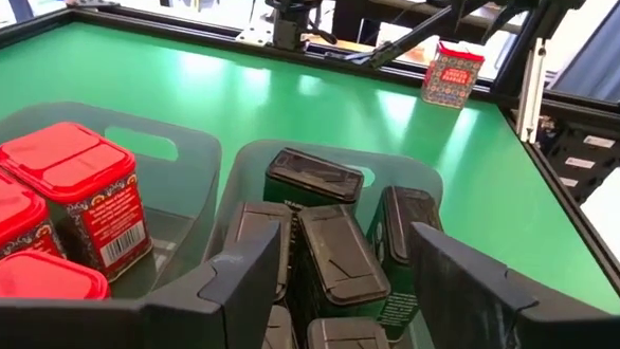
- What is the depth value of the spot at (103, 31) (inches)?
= 22.1
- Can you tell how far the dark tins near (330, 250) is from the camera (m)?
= 0.158
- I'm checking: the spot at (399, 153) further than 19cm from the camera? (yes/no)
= Yes
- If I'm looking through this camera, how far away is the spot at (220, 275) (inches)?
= 2.7
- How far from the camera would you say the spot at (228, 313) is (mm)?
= 62
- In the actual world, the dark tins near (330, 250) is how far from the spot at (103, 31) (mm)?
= 601
